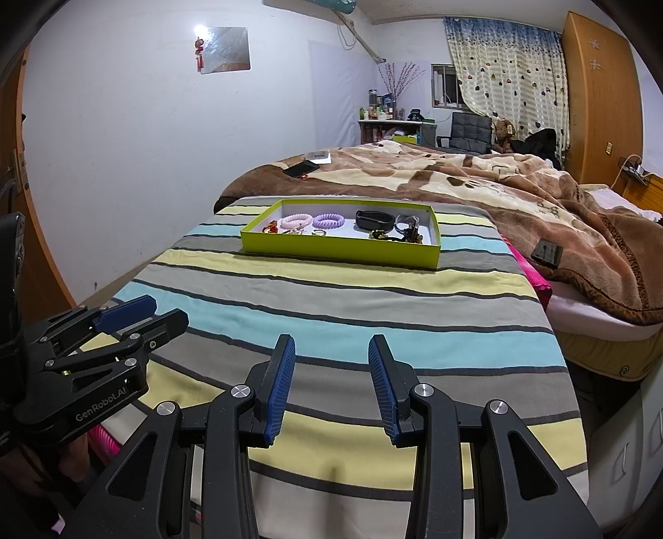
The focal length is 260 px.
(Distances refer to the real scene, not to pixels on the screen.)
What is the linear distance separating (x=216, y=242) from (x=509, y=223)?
0.71m

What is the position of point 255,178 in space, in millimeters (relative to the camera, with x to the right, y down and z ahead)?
(-290, -391, 917)

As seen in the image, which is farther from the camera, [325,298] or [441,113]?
[441,113]

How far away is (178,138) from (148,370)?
1565 mm

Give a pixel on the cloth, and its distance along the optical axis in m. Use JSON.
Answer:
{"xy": [352, 299], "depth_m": 0.265}

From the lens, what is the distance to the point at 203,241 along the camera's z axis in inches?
16.37

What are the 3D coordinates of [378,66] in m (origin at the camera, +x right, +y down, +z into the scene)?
(0.566, -2.492, 2.184)

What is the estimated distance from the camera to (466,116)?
74.39 inches

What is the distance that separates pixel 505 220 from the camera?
574 mm

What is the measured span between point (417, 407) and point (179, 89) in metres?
1.80

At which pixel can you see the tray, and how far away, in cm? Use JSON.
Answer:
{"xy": [340, 249], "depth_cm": 32.2}

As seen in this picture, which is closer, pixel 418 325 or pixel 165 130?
pixel 418 325

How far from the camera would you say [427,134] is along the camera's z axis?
2150 mm

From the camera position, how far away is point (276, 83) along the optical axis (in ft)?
4.95

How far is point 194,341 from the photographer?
22.4 centimetres

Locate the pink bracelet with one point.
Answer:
[295,220]

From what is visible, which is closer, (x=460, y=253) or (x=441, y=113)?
(x=460, y=253)

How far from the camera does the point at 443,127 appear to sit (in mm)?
2177

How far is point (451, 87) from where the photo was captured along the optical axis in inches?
74.97

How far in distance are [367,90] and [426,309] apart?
2958mm
